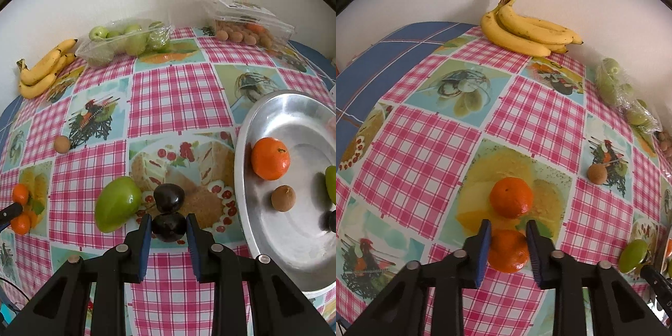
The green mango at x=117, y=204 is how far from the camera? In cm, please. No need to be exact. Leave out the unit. 12
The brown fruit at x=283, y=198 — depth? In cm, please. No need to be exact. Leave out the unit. 11
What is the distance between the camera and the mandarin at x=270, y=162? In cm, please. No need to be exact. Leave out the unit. 11
